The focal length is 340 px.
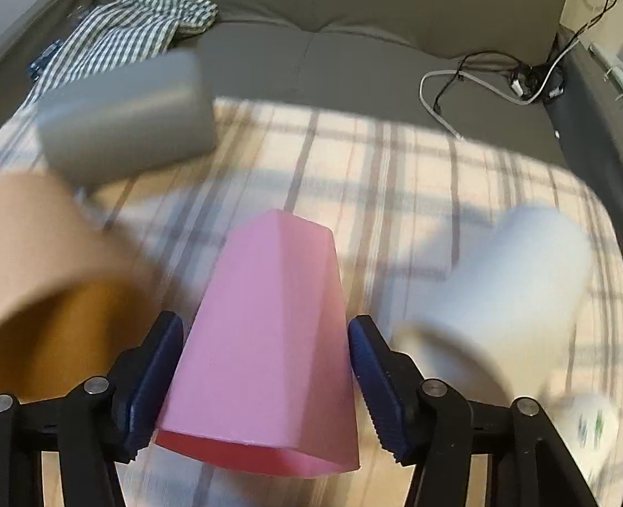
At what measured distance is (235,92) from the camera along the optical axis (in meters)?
0.530

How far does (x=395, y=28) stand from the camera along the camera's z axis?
2.033 ft

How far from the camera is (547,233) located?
12.9cm

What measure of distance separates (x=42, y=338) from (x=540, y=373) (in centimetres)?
23.1

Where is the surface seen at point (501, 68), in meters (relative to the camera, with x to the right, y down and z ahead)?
(0.463, -0.415, 0.627)

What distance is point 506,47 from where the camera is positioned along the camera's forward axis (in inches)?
23.15

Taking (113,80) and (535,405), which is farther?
(113,80)

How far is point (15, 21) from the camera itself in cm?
43.1

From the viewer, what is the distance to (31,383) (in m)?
0.111

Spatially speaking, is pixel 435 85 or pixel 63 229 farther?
pixel 435 85

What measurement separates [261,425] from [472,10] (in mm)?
816

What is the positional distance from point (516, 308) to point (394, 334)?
2.53 inches

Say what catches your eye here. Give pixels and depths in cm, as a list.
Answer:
- white cup (505,280): 11.8 cm
- brown paper cup (45,285): 8.1 cm
- plaid tablecloth (405,191): 21.1 cm
- grey cup (128,130): 15.4 cm
- pink faceted cup (272,335): 8.7 cm

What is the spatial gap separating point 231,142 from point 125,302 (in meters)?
0.125

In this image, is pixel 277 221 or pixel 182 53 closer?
pixel 277 221

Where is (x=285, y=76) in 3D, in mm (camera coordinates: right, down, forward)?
(-40, -317, 556)

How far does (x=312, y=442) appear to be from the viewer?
0.232ft

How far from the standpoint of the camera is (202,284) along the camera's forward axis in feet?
0.566
